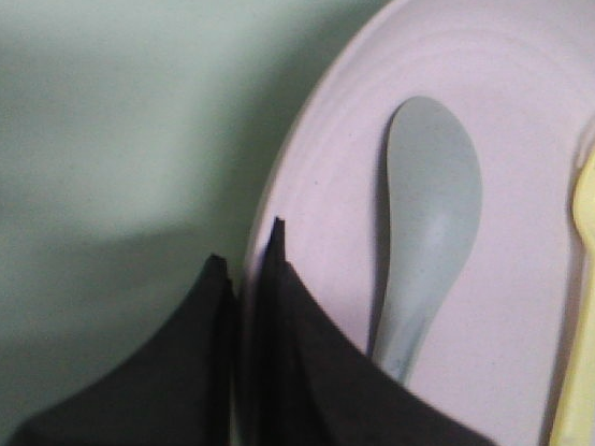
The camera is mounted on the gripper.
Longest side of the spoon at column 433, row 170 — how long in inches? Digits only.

3.2

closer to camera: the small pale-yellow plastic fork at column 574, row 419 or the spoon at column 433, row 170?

spoon

